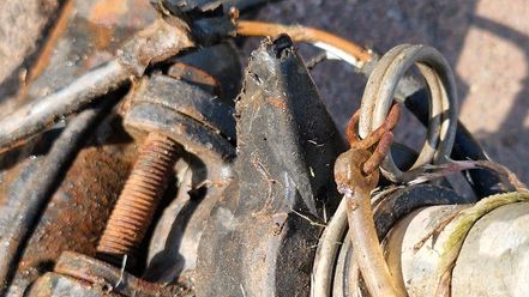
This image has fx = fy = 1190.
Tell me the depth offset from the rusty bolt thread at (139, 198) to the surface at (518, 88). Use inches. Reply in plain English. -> How much farther the surface at (518, 88) is than the rusty bolt thread at (139, 198) from the camera: 3.1 inches.
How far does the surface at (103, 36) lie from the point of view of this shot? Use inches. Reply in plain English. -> The z-distance from the camera to the surface at (103, 36) is 8.9 inches.
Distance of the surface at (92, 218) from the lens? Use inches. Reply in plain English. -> The surface at (92, 218) sits 8.4 inches from the camera.
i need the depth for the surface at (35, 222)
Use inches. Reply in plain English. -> The surface at (35, 222) has a depth from the camera of 8.2 inches.
